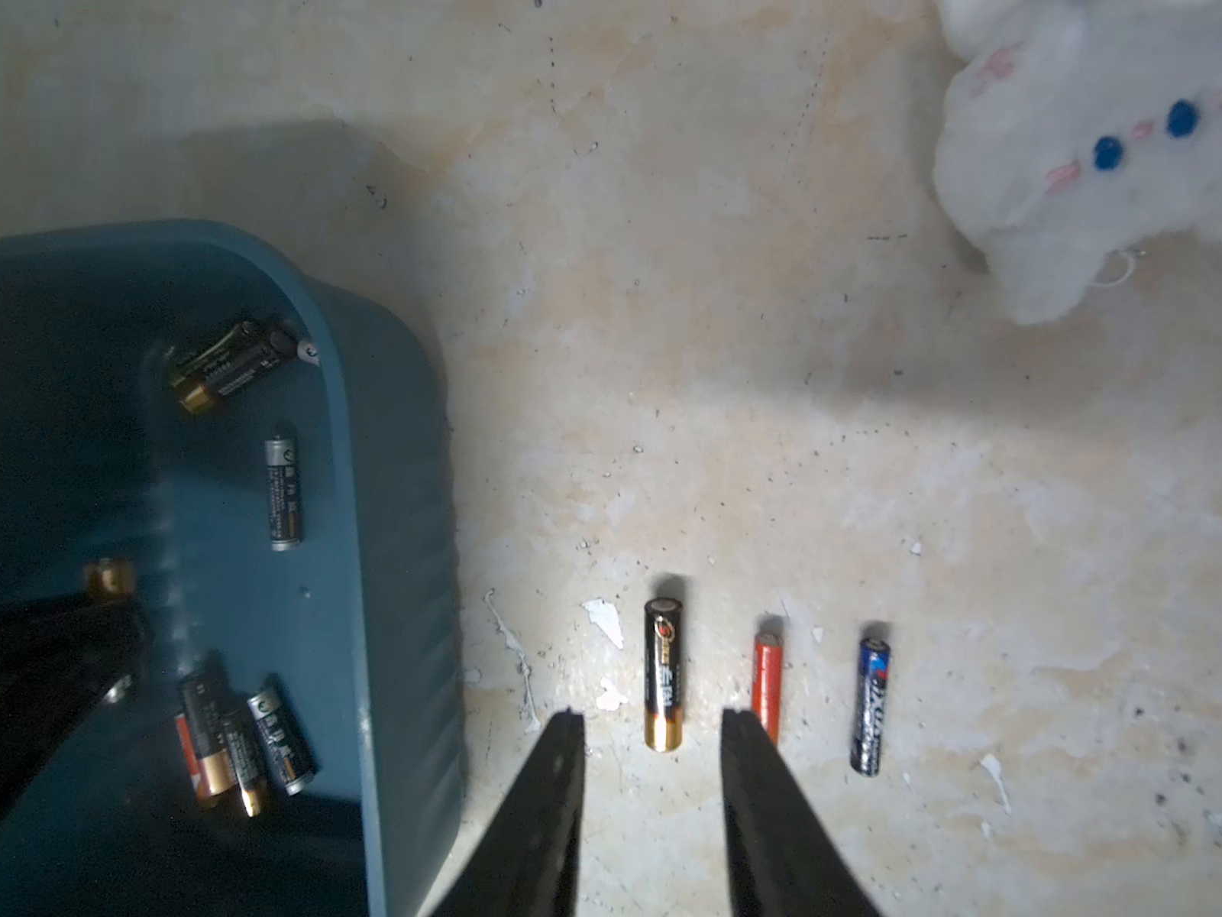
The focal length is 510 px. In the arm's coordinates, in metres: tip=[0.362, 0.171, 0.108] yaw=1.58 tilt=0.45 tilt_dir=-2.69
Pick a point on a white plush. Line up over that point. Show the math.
White plush: at (1110, 153)
Where the gripper would land: (693, 583)
Offset right in the picture: about 0.100 m
Offset up in the picture: about 0.117 m
Picture right, in the arm's axes = (cos(yaw), sin(yaw)) = (cos(1.58), sin(1.58)) = (-0.009, 1.000)
Picture up, in the arm's axes = (-sin(yaw), cos(yaw)) = (-1.000, -0.009)
Move = offset right * picture right + offset up * picture up = 0.100 * (-0.009, 1.000) + 0.117 * (-1.000, -0.009) = (-0.118, 0.099) m
Target = tip + move = (0.362, 0.171) + (-0.118, 0.099) = (0.244, 0.270) m
Length of the move = sqrt((-0.118)^2 + 0.099^2) = 0.154 m
Lined up to begin with (within 0.02 m)? 0.154 >= 0.02, so no
